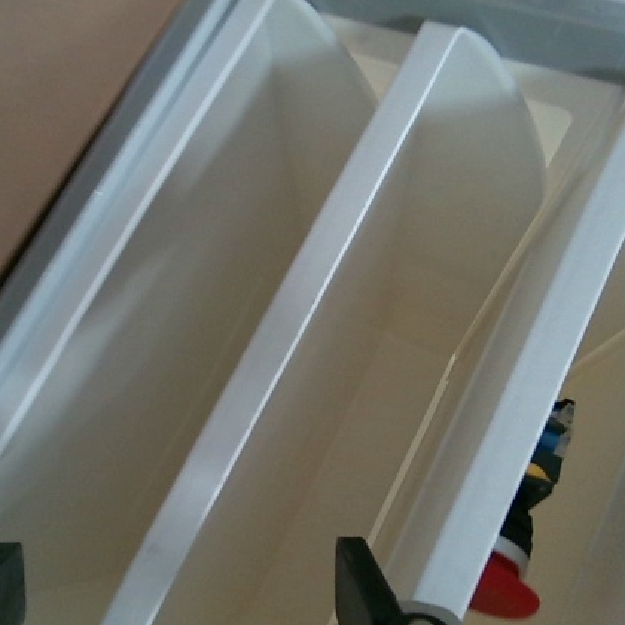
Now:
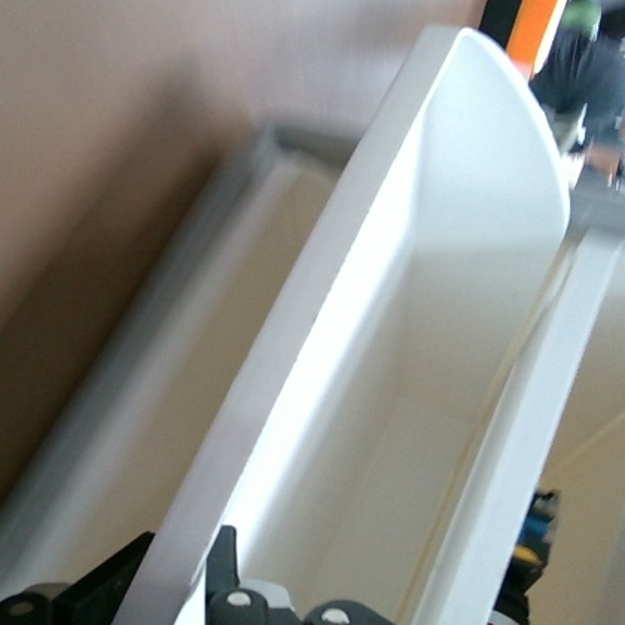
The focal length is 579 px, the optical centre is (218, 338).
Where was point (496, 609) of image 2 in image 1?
[497, 530]
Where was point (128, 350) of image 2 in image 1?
[61, 227]
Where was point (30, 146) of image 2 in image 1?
out of view
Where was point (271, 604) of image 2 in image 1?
on the gripper
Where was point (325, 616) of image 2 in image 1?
on the gripper
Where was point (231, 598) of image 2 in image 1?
on the gripper
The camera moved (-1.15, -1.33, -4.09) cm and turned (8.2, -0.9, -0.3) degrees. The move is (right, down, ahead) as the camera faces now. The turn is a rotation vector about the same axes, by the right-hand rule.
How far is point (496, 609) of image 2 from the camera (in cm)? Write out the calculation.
In image 1: (497, 530)
Lens distortion: small
With the camera's turn undone = (497, 530) rotated by (-8.2, 0.9, 0.3) degrees = (525, 631)
Parallax in x = 525 - 496 = 29 px
Pixels from centre = 525 - 218 = 307 px
Depth = (focal length * move right - pixels from centre * move ahead) / parallax = (579 * (-1.15) - 307 * (-4.09)) / 29 = (-665.85 - (-1255.63)) / 29 = 589.78 / 29 = 20.3 cm
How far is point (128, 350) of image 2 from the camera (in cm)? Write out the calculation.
In image 1: (61, 227)
Lens distortion: small
With the camera's turn undone = (61, 227) rotated by (-8.2, 0.9, 0.3) degrees = (74, 311)
Parallax in x = 74 - 128 = -54 px
Pixels from centre = 74 - 218 = -144 px
Depth = (focal length * move right - pixels from centre * move ahead) / parallax = (579 * (-1.15) - (-144) * (-4.09)) / (-54) = (-665.85 - 588.96) / (-54) = -1254.81 / (-54) = 23.2 cm
